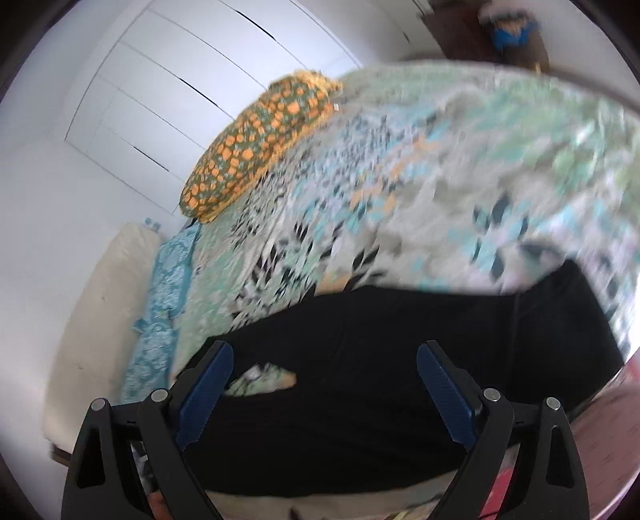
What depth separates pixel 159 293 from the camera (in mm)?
1076

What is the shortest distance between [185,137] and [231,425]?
2.331 metres

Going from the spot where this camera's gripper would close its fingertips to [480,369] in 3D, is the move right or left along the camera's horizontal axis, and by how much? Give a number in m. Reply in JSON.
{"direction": "right", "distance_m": 0.147}

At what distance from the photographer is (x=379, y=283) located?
34.2 centimetres

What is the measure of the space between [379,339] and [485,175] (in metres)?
0.283

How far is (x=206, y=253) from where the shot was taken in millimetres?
1108

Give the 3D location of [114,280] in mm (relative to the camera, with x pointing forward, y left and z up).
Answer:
(1078, 1251, -27)

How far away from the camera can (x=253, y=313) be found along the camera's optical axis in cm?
56.1

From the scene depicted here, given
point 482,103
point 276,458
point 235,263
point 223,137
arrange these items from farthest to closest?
1. point 223,137
2. point 235,263
3. point 482,103
4. point 276,458

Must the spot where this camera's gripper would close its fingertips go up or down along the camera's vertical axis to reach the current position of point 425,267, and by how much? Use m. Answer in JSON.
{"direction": "up", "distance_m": 0.047}

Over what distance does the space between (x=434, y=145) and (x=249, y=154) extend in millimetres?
836

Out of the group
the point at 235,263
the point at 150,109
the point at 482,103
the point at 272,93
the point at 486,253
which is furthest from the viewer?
the point at 150,109

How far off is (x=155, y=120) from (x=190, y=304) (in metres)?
1.897

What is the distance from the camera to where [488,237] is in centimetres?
25.0

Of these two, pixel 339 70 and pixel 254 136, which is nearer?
pixel 254 136

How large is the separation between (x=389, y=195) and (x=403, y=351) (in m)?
0.280

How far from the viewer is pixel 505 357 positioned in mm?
174

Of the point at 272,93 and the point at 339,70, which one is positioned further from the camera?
the point at 339,70

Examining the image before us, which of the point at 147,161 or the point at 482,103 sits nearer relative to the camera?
the point at 482,103

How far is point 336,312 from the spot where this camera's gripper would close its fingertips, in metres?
0.211

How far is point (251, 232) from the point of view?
781 mm

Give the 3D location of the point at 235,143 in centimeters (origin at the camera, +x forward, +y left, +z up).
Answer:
(92.1, 38.7, 58.3)

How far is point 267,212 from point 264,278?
11.30 inches

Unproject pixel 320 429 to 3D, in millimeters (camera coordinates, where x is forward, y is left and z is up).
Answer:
(269, 5, -194)

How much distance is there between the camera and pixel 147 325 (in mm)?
1028

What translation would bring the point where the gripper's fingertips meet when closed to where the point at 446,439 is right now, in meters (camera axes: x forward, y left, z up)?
(0.045, -0.115, -0.119)

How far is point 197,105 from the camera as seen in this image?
156.5 cm
